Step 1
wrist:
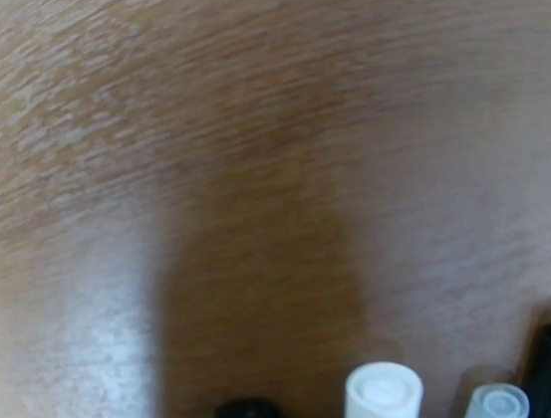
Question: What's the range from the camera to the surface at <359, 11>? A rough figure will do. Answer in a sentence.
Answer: The camera is 67 millimeters from the surface at <359, 11>.

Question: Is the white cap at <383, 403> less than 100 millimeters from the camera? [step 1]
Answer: Yep

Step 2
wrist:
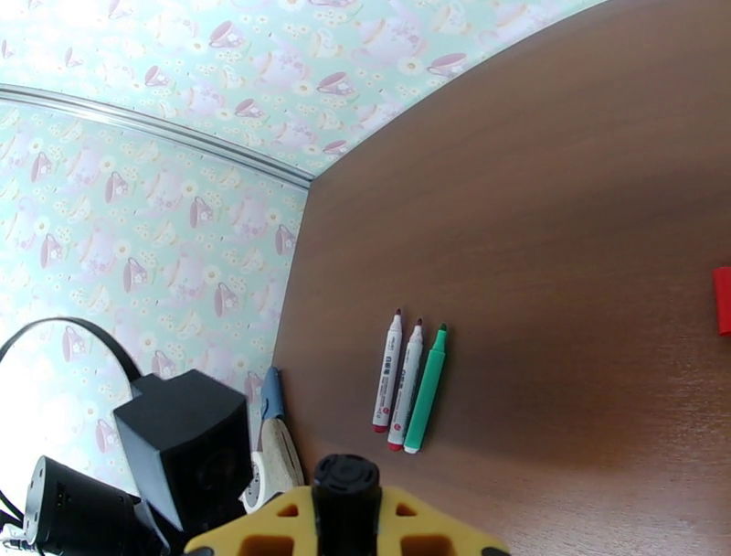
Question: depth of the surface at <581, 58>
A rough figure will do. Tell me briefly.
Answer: 261 millimeters, roughly.

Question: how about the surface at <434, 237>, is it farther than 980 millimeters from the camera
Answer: Nope

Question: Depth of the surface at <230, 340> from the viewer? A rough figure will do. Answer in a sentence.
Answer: I'd say 749 millimeters.

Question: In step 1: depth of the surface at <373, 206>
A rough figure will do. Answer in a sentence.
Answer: It's 75 millimeters away.

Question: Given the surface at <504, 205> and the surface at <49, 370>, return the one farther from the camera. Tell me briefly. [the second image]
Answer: The surface at <49, 370>.

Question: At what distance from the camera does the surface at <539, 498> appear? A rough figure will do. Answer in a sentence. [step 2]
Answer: It's about 224 millimeters away.

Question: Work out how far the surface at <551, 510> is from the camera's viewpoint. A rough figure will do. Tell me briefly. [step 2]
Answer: About 212 millimeters.

